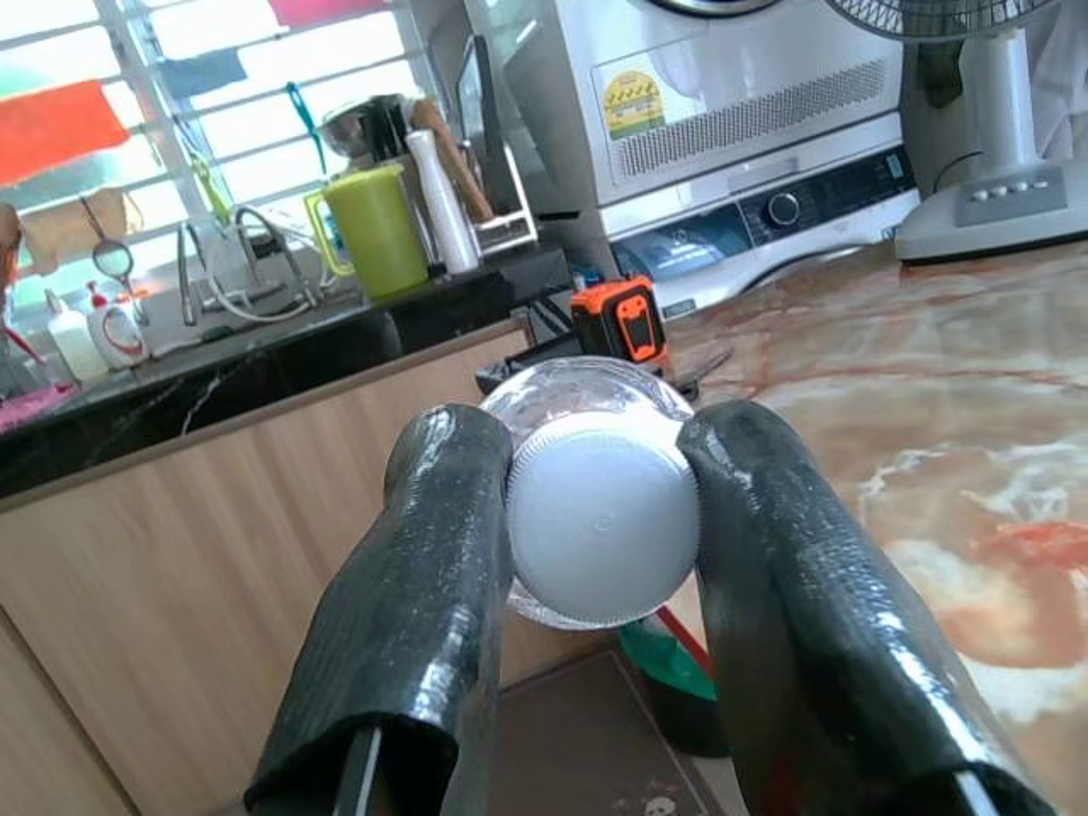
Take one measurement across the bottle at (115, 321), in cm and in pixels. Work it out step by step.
True size ≈ 7.6 cm
Edge pixels: (90, 334), (129, 314)
Size in the image = √((129 − 90)² + (334 − 314)²) = 44 px
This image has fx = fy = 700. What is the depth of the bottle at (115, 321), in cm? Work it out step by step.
Depth = focal length × true size / size in the image = 700 × 7.6 / 44 = 120.9 cm
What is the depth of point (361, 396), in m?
1.088
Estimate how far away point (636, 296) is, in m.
0.609
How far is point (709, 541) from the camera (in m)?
0.090
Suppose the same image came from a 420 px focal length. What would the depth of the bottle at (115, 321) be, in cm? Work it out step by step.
Depth = focal length × true size / size in the image = 420 × 7.6 / 44 = 72.5 cm
